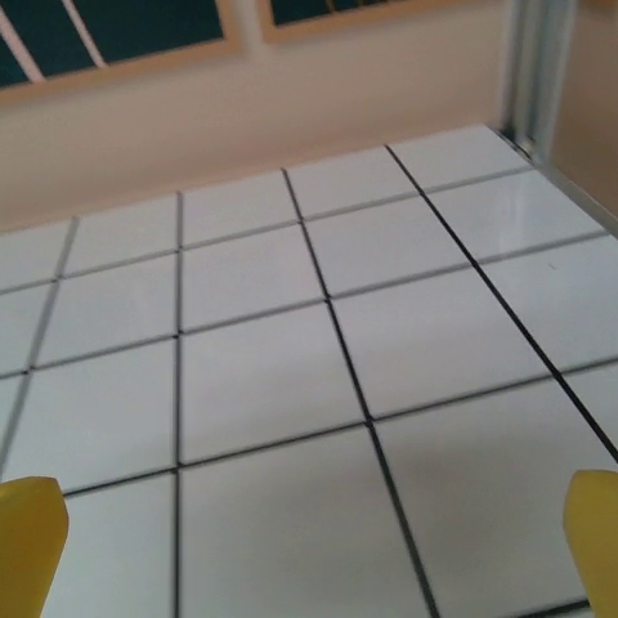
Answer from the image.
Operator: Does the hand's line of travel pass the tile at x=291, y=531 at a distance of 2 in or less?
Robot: No.
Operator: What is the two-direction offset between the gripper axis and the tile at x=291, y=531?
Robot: Left 0.7 cm, then down 11.2 cm.
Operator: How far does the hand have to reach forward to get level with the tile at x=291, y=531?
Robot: 8.9 cm.
